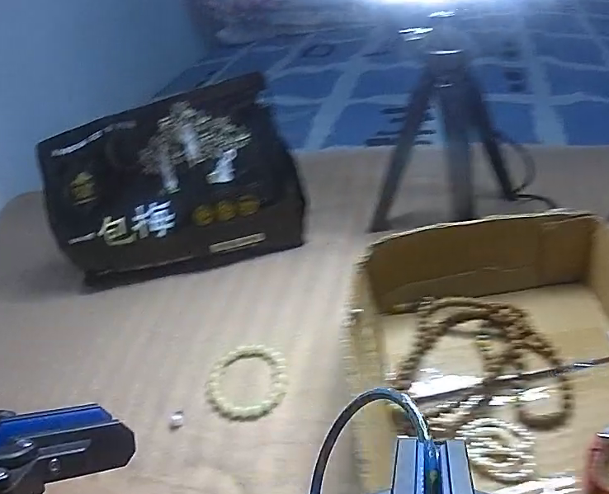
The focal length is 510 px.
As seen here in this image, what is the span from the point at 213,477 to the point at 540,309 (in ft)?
0.81

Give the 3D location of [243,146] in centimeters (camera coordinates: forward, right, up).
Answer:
(41.3, -5.2, 8.3)

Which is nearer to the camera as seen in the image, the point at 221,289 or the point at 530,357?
the point at 530,357

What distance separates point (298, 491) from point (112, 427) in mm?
136

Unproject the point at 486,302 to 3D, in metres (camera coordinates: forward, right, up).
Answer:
(0.319, 0.120, -0.036)

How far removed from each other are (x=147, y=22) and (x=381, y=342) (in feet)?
3.08

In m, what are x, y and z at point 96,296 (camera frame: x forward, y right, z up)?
(0.477, -0.209, -0.042)

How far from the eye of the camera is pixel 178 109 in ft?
1.31

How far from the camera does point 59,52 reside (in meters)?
0.77

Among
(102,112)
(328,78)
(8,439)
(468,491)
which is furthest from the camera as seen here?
(102,112)

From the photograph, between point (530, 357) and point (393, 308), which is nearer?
point (530, 357)

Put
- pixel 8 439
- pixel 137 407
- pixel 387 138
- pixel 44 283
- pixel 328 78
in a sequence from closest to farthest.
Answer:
pixel 8 439 → pixel 137 407 → pixel 44 283 → pixel 387 138 → pixel 328 78

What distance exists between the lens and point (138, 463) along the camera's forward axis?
315 millimetres

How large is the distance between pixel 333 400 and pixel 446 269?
0.385ft

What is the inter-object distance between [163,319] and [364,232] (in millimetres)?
190

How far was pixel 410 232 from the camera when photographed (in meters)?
0.32

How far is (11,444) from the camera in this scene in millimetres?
153

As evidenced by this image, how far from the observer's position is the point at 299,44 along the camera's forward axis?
101.4cm

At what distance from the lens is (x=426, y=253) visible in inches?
13.01

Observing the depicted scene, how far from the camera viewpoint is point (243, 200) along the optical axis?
421 mm

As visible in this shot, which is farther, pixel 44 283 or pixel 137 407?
pixel 44 283

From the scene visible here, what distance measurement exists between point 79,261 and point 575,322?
43.6cm

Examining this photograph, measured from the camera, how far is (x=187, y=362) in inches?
14.83
